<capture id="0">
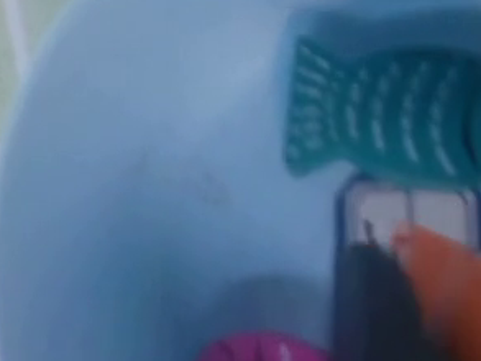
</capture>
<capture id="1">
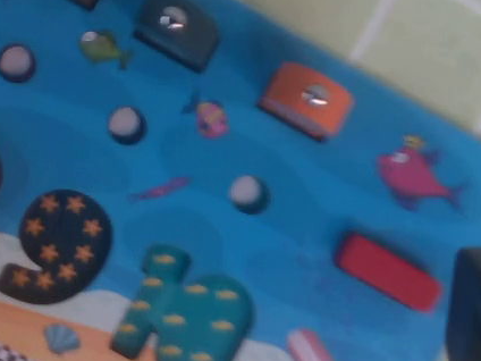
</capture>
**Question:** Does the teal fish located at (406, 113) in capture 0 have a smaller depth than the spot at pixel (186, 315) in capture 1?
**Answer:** yes

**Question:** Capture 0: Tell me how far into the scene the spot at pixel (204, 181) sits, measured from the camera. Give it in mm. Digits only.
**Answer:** 201

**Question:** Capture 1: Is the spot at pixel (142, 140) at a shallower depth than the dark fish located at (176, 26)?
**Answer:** no

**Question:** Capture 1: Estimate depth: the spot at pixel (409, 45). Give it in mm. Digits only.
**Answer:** 237

